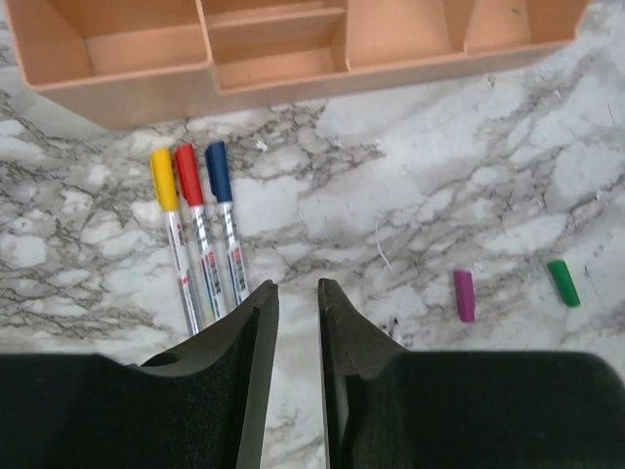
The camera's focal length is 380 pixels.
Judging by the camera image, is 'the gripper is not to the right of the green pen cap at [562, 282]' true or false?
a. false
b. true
b
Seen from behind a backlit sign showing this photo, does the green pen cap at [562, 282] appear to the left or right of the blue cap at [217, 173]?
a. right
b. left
b
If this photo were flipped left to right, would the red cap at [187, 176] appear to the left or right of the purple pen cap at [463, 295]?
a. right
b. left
a
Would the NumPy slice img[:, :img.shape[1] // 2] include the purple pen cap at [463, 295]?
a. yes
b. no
b
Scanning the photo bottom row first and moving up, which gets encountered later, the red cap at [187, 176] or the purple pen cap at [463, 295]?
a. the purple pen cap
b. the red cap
b
